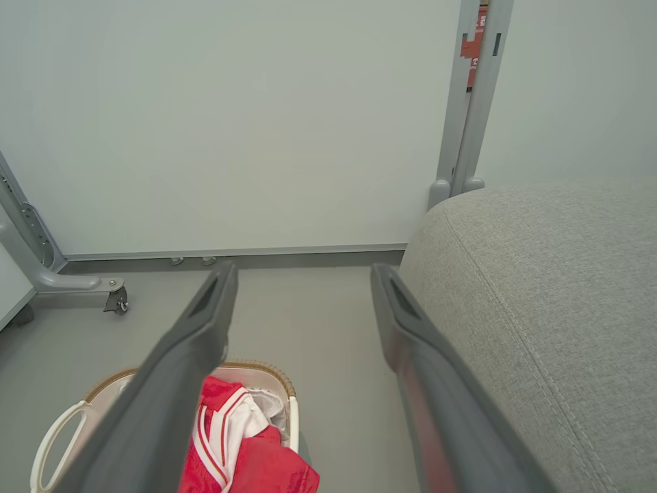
Depth reading at the point at (89, 107)? Tell me briefly.

It's 61.8cm away.

Depth reading at the seat at (593, 302)? Tell me briefly.

It's 28.0cm away.

Depth reading at the point at (445, 166)? Tell me briefly.

It's 71.9cm away.

Depth reading at the point at (439, 315)? Tell me briefly.

It's 36.8cm away.

Depth reading at the point at (308, 209)? Tell me briefly.

It's 76.5cm away.

Depth reading at the point at (507, 201)? Tell me briefly.

It's 41.8cm away.

Is the point at (386, 471) more in the foreground than the point at (475, 222)? Yes or no?

No.

